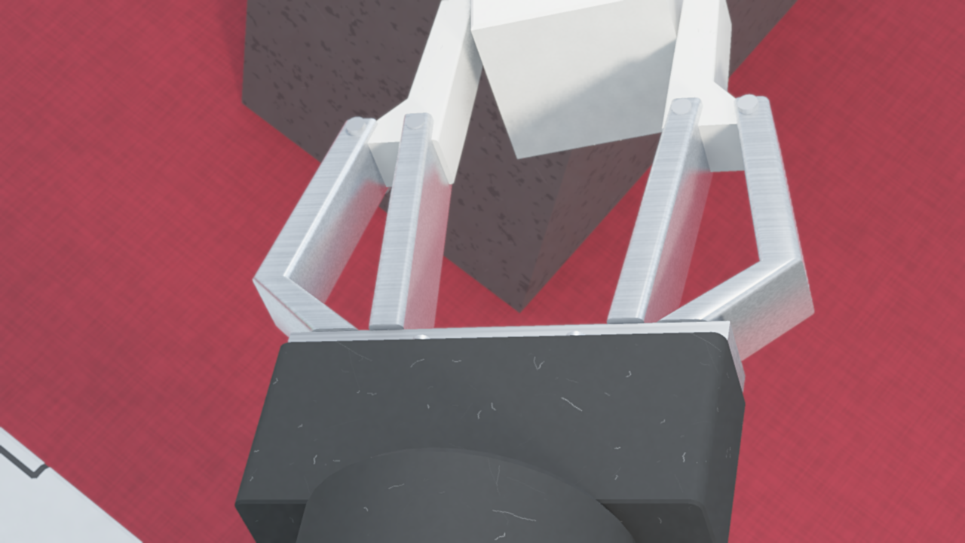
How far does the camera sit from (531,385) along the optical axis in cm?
46.0

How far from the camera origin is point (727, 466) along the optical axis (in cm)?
45.3

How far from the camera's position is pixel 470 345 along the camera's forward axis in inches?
18.55

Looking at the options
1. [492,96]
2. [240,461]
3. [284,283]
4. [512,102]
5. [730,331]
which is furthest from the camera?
[240,461]

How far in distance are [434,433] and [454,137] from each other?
0.100 m

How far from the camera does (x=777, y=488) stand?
5.573 feet

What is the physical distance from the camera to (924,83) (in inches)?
74.09

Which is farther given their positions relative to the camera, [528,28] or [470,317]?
[470,317]

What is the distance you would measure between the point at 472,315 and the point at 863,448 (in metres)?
0.316

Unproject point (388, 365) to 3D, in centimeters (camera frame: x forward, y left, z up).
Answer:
(47.3, 2.0, -2.0)

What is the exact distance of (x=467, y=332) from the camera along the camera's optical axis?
0.479m

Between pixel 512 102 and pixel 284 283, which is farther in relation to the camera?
pixel 512 102

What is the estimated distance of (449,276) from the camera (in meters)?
1.745

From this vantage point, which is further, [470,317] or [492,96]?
[470,317]

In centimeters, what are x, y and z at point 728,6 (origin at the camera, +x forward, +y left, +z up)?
(165.5, -18.1, 19.5)

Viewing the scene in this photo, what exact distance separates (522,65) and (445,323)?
3.935 feet

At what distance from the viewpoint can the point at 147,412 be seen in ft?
5.456

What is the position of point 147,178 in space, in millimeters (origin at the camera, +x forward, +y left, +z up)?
(1751, 261, 72)

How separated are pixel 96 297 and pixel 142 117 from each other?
6.35 inches

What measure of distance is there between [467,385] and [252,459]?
0.047 meters

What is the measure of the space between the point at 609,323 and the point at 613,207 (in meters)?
1.315

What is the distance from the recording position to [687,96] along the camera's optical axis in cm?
51.0

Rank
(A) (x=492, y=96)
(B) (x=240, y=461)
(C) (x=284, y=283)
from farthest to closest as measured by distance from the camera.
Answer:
1. (B) (x=240, y=461)
2. (A) (x=492, y=96)
3. (C) (x=284, y=283)
